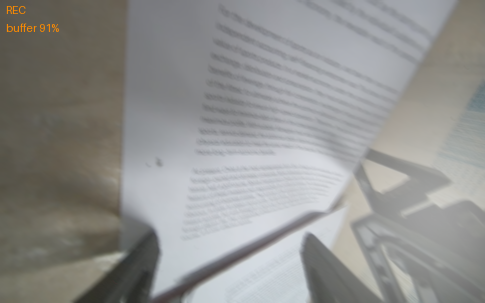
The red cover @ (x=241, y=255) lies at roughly 13.6 cm from the camera.
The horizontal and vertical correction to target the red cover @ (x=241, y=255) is 0.6 cm right and 4.6 cm down.
